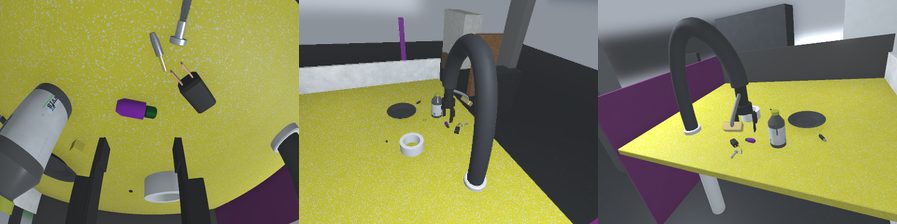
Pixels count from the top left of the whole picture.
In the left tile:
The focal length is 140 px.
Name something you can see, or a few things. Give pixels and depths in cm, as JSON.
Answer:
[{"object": "bolt", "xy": [181, 25], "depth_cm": 9.7}, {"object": "bottle", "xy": [30, 141], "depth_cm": 9.1}, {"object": "plug", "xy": [135, 109], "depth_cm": 14.6}, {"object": "block", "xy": [77, 147], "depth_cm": 20.2}, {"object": "plate", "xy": [58, 169], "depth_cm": 29.5}]

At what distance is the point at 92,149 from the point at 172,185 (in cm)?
17.2

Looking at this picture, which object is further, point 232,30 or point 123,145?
point 123,145

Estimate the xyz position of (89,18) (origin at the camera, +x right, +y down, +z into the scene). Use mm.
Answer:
(-56, -86, 99)

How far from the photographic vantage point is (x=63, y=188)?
0.433 metres

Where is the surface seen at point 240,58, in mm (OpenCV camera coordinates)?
(101, -59, 123)

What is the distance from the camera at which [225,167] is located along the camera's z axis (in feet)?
0.953

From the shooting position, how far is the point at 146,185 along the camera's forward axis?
0.283 m

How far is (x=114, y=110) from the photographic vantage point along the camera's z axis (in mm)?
170

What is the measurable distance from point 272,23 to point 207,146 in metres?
0.212

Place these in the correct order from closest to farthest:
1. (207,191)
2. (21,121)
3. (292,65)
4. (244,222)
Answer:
1. (21,121)
2. (292,65)
3. (207,191)
4. (244,222)

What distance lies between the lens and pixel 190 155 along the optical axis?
241mm

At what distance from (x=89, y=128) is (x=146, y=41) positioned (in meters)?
0.145

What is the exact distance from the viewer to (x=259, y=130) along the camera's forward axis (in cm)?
20.3

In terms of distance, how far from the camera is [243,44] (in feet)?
0.371

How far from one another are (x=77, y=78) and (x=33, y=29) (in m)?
0.082

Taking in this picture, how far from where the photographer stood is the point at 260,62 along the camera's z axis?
0.405 feet

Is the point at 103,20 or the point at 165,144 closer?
the point at 103,20
